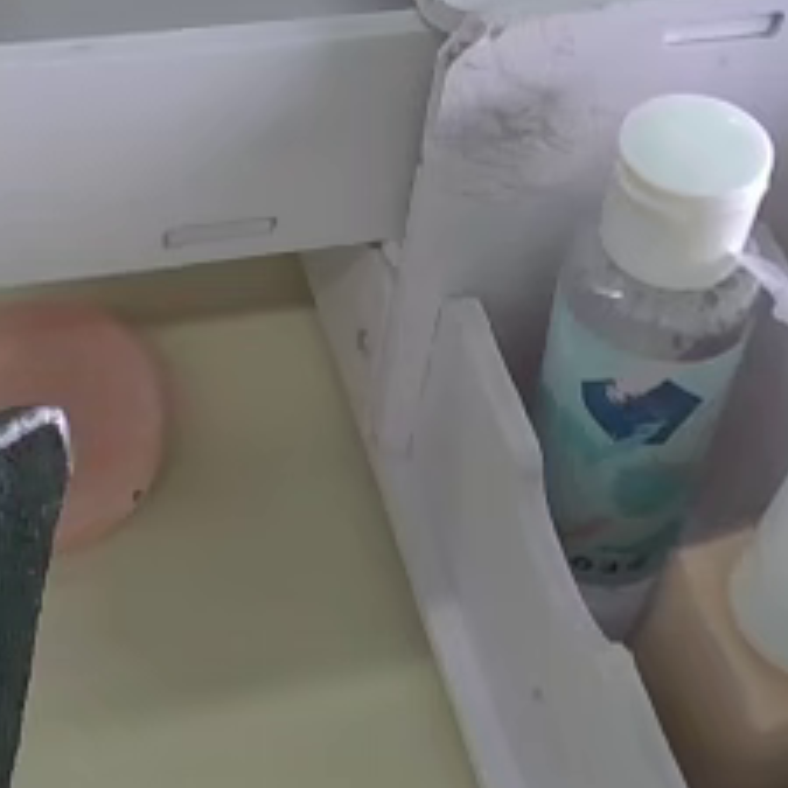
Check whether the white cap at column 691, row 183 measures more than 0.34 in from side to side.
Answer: Yes.
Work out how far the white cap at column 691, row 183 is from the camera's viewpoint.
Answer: It's 0.193 m away.
